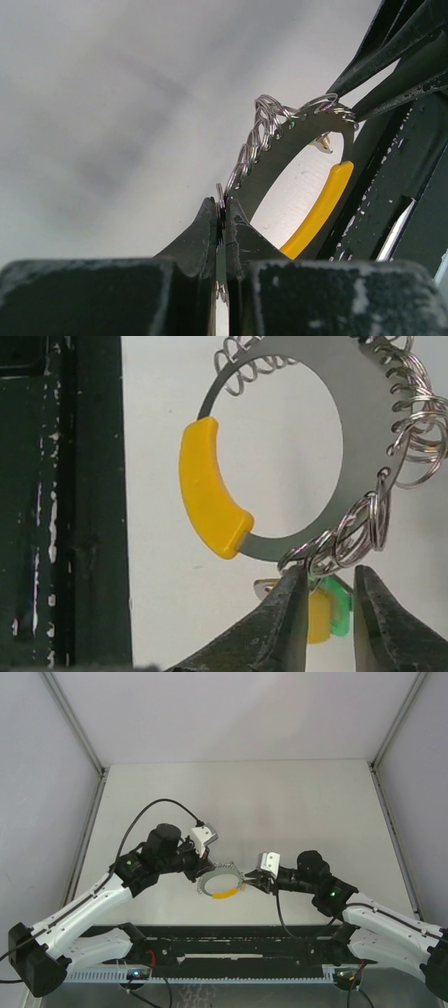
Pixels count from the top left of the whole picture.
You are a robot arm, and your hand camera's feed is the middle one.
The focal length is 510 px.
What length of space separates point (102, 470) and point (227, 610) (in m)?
0.127

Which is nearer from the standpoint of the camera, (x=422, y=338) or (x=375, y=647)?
(x=375, y=647)

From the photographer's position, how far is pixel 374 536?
13.7 cm

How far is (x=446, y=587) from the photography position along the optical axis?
1.014 ft

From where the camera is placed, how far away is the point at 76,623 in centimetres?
31.2

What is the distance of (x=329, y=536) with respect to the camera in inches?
5.51

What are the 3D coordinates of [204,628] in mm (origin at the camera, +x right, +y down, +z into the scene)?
(-10, 73, 304)

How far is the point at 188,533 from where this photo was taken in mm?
332

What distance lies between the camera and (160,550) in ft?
1.074

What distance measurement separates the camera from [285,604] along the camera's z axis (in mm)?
107

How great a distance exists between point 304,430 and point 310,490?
0.163 feet

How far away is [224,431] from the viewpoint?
1.207ft

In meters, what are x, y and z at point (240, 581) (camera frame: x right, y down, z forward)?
(0.011, 0.048, 0.316)

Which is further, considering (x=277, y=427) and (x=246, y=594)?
(x=277, y=427)

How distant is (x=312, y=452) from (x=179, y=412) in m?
0.098

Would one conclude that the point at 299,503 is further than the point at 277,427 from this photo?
No

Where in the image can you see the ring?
[367, 389]

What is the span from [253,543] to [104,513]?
198mm
